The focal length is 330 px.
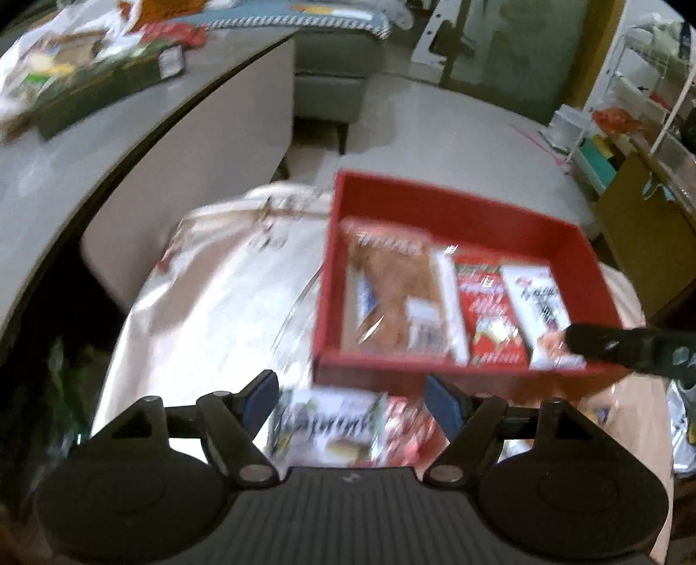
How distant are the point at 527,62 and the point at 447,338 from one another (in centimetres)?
185.3

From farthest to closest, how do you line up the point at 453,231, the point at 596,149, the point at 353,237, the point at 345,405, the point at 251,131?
1. the point at 596,149
2. the point at 251,131
3. the point at 453,231
4. the point at 353,237
5. the point at 345,405

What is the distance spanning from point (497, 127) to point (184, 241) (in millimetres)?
1468

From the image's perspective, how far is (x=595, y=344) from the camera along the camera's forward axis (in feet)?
0.43

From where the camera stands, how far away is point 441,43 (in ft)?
4.98

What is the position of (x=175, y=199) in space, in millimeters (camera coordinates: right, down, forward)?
(-179, -105, 285)

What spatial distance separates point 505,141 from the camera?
114.6 centimetres

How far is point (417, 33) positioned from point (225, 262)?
268.1cm

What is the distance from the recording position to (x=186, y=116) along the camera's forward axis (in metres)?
0.25

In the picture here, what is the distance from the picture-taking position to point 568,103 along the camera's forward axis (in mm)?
1233

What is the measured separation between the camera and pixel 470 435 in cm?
7.3

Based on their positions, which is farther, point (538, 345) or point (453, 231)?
point (453, 231)

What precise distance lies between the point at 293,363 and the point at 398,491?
0.20 meters

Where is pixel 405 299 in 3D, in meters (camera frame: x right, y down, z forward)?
(0.041, -0.002, 0.237)

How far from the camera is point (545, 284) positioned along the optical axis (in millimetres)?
302

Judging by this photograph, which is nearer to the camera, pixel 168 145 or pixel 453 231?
pixel 168 145

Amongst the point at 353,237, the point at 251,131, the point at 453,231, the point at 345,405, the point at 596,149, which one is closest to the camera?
the point at 345,405

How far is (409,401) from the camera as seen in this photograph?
240 mm

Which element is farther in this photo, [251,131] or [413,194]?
[251,131]

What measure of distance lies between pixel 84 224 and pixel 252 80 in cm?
34.2

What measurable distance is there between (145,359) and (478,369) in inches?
9.57

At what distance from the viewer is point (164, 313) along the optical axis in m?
0.23

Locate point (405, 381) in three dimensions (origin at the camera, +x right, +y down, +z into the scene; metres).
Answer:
(0.036, 0.051, 0.203)
